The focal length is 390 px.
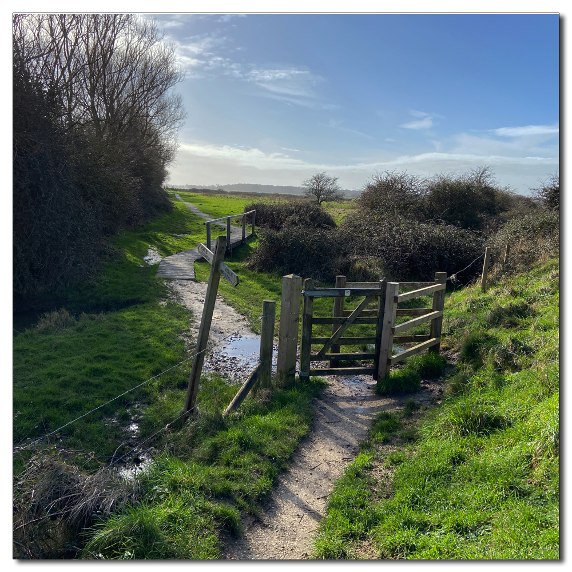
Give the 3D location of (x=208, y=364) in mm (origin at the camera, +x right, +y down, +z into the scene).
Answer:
(-1590, 1613, 7953)

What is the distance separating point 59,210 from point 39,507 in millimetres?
11981

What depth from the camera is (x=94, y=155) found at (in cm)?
1502

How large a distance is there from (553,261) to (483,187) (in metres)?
14.9

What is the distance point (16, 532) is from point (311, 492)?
8.39 feet

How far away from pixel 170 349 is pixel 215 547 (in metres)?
5.55

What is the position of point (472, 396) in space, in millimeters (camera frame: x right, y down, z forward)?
(2355, 1396, 4891)

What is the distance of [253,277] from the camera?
1513cm

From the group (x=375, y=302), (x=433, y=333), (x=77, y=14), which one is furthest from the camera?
(x=77, y=14)

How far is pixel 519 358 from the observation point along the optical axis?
5.49m

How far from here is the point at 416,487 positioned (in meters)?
3.62

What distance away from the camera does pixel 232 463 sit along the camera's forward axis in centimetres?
427

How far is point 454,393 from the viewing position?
567cm

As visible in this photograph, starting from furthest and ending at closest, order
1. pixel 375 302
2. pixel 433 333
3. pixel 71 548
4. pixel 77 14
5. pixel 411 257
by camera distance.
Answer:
pixel 77 14 > pixel 411 257 > pixel 375 302 > pixel 433 333 > pixel 71 548

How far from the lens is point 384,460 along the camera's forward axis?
443cm

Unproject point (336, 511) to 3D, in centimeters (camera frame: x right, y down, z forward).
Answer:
(47, 209, 359)

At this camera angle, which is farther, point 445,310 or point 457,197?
point 457,197

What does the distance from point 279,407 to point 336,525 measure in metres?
2.27

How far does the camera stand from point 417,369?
6875 mm

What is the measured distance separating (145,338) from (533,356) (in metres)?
7.54

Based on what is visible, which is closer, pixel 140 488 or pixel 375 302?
pixel 140 488

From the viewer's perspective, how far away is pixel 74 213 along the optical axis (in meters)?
13.4

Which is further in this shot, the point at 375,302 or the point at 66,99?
the point at 66,99
